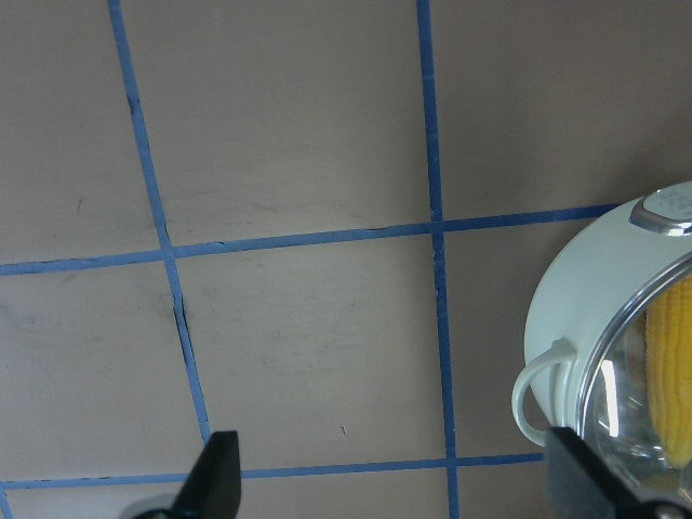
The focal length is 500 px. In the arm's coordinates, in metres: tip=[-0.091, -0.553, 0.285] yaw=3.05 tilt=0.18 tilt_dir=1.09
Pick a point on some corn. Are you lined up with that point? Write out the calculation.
Corn: at (668, 314)
Going straight down, the gripper lands at: (385, 241)
Error right in the image ≈ 0.199 m
Error up in the image ≈ -0.032 m
Image right, in the arm's axes = (cos(yaw), sin(yaw)) = (cos(3.05), sin(3.05)) = (-0.996, 0.091)
Image up, in the arm's axes = (-sin(yaw), cos(yaw)) = (-0.091, -0.996)
Move = error right × image right + error up × image up = 0.199 × (-0.996, 0.091) + (-0.032) × (-0.091, -0.996) = (-0.195, 0.050) m
New position = tip + move = (-0.091, -0.553) + (-0.195, 0.050) = (-0.286, -0.503) m
Distance to move = √((-0.195)² + 0.050²) = 0.201 m
Lined up (within 0.02 m)? 0.201 ≥ 0.02, so no
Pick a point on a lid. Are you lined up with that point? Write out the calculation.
Lid: at (635, 421)
Going straight down, the gripper lands at: (385, 241)
Error right in the image ≈ 0.202 m
Error up in the image ≈ -0.134 m
Image right, in the arm's axes = (cos(yaw), sin(yaw)) = (cos(3.05), sin(3.05)) = (-0.996, 0.091)
Image up, in the arm's axes = (-sin(yaw), cos(yaw)) = (-0.091, -0.996)
Move = error right × image right + error up × image up = 0.202 × (-0.996, 0.091) + (-0.134) × (-0.091, -0.996) = (-0.189, 0.152) m
New position = tip + move = (-0.091, -0.553) + (-0.189, 0.152) = (-0.280, -0.401) m
Distance to move = √((-0.189)² + 0.152²) = 0.243 m
Lined up (within 0.02 m)? 0.243 ≥ 0.02, so no
